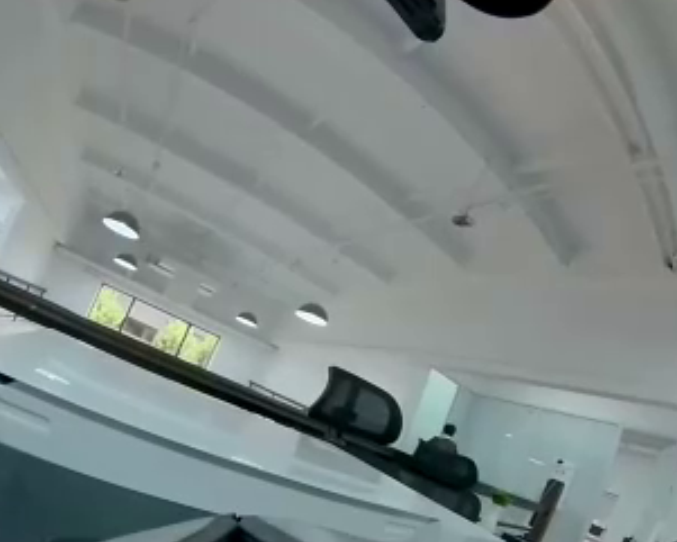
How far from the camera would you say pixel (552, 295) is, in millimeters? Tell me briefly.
Pixel (552, 295) has a depth from the camera of 4270mm.
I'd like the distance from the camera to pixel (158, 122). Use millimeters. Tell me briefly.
The range from the camera to pixel (158, 122) is 3844mm.
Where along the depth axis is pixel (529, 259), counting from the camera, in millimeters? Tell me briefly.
Seen from the camera, pixel (529, 259) lies at a depth of 4179mm.
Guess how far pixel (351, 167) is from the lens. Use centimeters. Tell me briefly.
From the lens, pixel (351, 167) is about 394.3cm away.
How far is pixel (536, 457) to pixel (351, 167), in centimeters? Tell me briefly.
The Euclidean distance from pixel (536, 457) to pixel (351, 167) measures 454.8cm.
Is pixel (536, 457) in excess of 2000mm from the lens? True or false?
true
